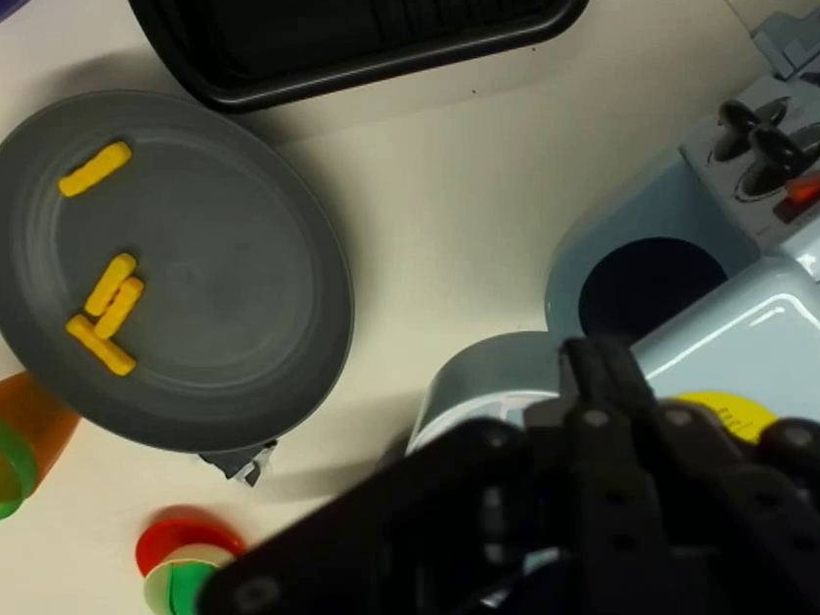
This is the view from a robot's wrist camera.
How wide is the frying pan from the gripper's point of view?
A: 0.07 m
B: 0.17 m
C: 0.11 m
D: 0.25 m
Answer: D
Determine whether the frying pan or the breakfast maker is closer to the camera.
A: the breakfast maker
B: the frying pan
Answer: A
